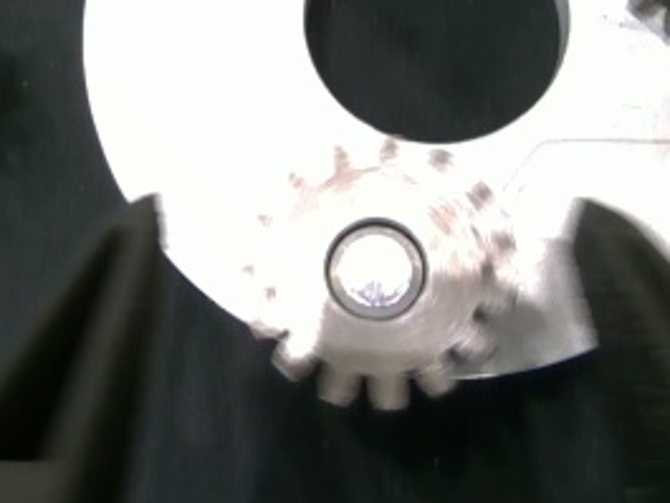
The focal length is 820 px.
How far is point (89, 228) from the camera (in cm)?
16.4
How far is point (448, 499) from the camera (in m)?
0.153
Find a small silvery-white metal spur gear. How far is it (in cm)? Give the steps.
Position in the image: (380, 271)
Edges: (381, 145), (381, 408)
Span in pixels = 408 - 145 = 263 px
Physical span ≈ 4.0 cm
Depth = focal length × physical span / span in pixels = 820 × 4.0 / 263 = 12.5 cm
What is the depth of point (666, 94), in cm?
15.4
